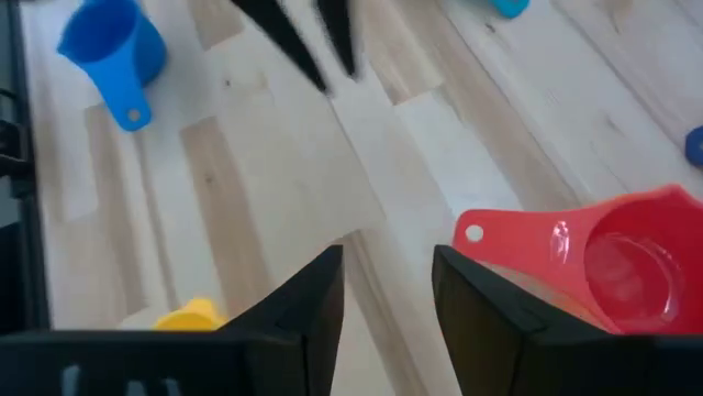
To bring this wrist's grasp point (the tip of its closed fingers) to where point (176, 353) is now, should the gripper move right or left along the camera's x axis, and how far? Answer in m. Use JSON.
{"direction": "left", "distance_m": 0.028}

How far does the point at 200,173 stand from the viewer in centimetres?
29.8

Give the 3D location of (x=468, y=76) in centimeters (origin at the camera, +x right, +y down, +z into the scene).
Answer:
(9.1, -9.9, 28.5)

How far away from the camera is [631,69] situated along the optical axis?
0.867 feet

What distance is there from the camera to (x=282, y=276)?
25.9 centimetres

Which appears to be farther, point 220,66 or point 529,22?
point 220,66

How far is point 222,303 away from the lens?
260 millimetres

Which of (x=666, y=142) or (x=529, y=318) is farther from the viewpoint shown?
(x=666, y=142)

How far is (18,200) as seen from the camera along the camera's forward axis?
0.317 metres

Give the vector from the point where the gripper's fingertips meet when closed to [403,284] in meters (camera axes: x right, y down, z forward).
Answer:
(0.022, 0.040, 0.135)

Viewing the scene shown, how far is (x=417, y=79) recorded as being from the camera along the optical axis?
11.49 inches

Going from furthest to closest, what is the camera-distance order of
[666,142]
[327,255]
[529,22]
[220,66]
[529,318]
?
1. [220,66]
2. [529,22]
3. [666,142]
4. [327,255]
5. [529,318]

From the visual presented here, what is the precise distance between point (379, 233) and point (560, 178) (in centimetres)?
13.4

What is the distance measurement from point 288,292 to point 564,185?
0.781ft

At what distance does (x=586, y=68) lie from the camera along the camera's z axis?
0.888 feet

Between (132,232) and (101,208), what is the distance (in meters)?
0.042

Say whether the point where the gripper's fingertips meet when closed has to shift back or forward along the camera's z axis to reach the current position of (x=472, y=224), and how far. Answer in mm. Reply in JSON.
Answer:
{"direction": "forward", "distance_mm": 83}

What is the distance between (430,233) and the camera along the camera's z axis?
9.92 inches

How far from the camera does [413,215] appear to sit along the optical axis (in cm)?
25.8

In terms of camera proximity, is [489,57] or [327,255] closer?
[327,255]

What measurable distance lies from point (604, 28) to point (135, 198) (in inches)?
16.10

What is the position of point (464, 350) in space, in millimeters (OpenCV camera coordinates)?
(25, 34, 81)

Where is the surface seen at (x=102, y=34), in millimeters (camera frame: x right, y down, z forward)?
(-240, -156, 333)

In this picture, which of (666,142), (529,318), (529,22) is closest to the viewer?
(529,318)

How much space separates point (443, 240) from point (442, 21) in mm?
192

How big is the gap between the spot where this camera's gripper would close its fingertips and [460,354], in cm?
3.5

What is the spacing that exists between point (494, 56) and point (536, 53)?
0.105 ft
